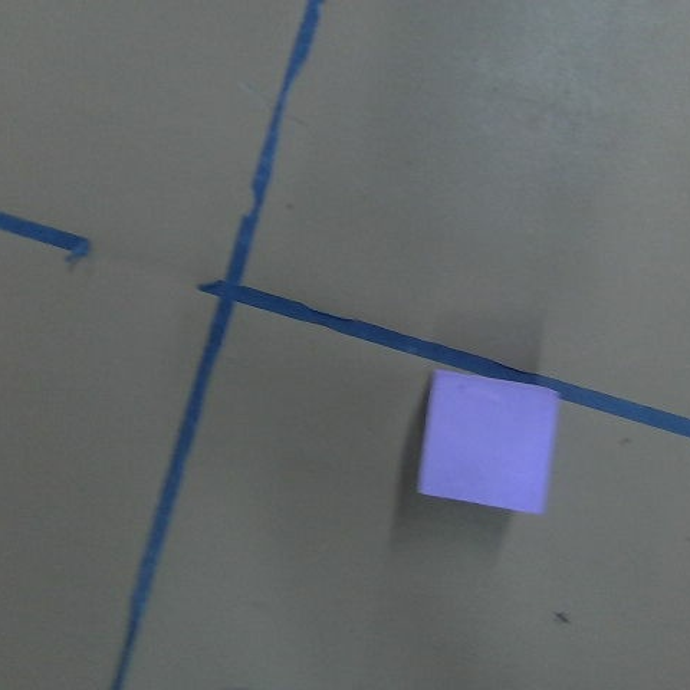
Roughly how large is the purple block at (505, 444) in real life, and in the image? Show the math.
Real size ~ 6.1 cm
Edges: (426, 431), (551, 452)
Size in pixels = sqrt((551 - 426)**2 + (452 - 431)**2) = 127 px
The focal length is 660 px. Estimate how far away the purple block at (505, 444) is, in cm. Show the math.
Distance = focal length * real size / size in pixels = 660 * 6.1 / 127 = 31.7 cm
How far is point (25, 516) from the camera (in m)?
0.394
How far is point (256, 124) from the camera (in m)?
0.393
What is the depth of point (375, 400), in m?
0.386
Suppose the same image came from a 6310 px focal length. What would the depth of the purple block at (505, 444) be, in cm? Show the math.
Distance = focal length * real size / size in pixels = 6310 * 6.1 / 127 = 303.1 cm
